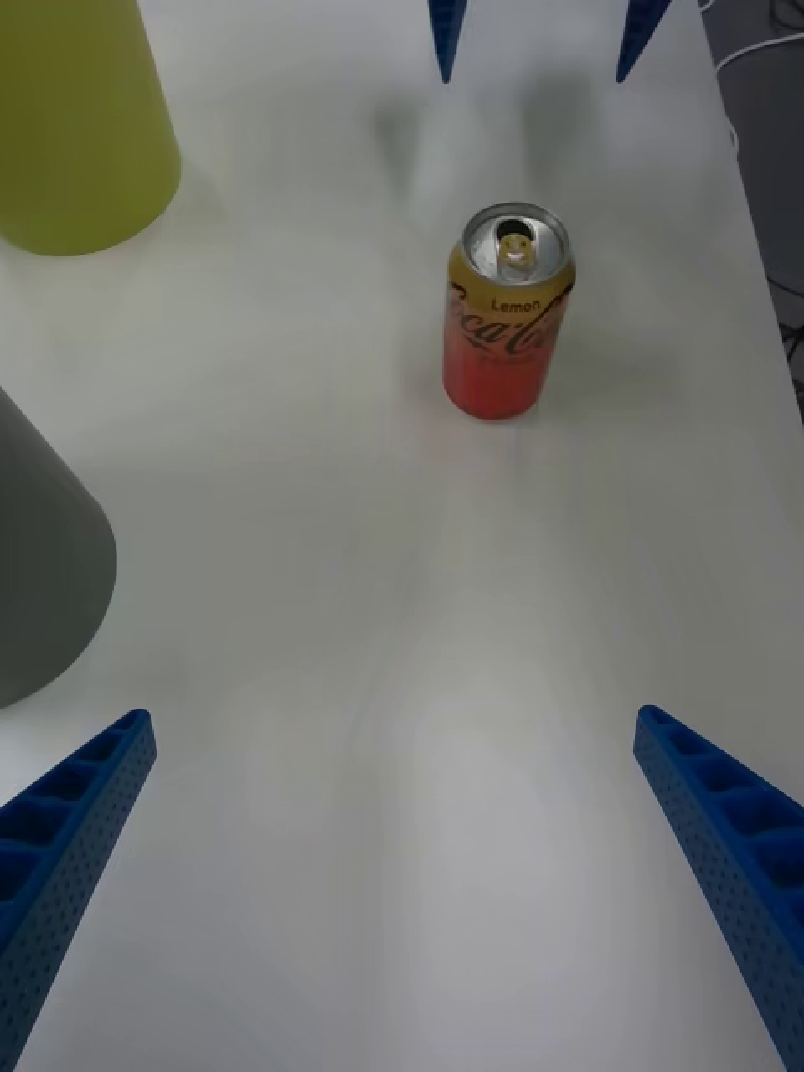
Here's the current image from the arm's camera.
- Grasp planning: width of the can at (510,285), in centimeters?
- approx. 6.0 cm
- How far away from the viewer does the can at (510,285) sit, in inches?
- approx. 11.9 in
